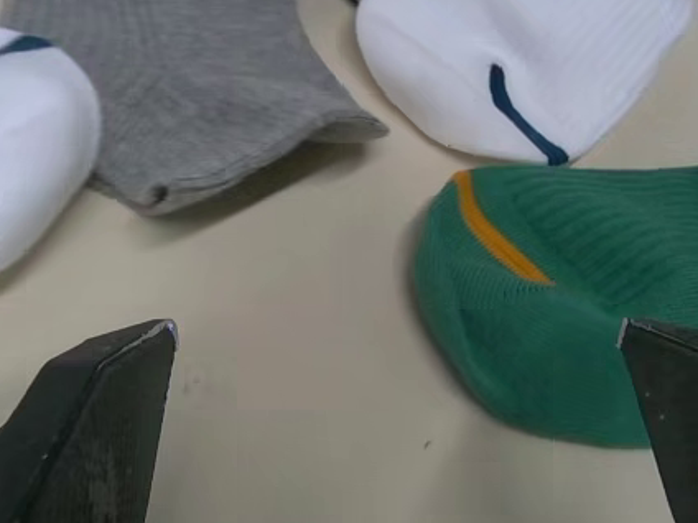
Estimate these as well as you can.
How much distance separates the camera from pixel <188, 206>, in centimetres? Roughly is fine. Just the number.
15
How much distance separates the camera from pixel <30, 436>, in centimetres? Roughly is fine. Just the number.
6
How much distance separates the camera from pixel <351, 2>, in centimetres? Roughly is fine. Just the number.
22
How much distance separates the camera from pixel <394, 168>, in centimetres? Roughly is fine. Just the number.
18
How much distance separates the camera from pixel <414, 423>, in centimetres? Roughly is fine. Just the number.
13
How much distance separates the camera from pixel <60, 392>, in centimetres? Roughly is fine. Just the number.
7
